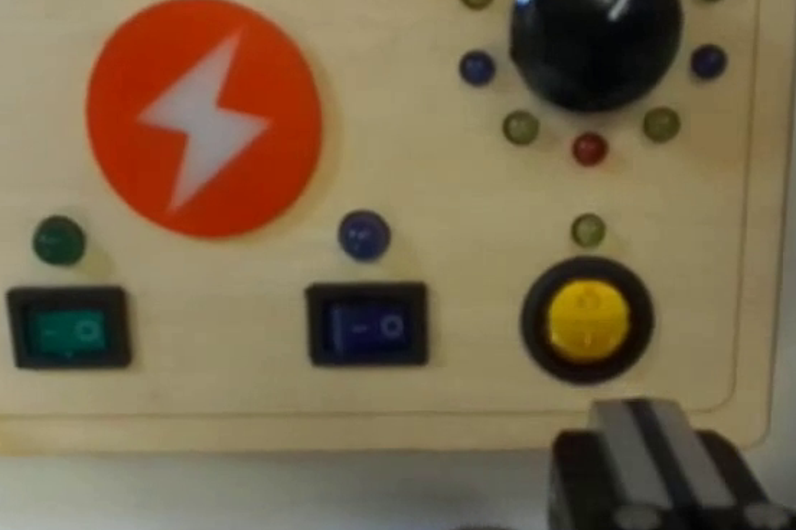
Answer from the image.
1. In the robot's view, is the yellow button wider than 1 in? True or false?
false
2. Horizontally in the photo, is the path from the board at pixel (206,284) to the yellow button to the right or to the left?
right
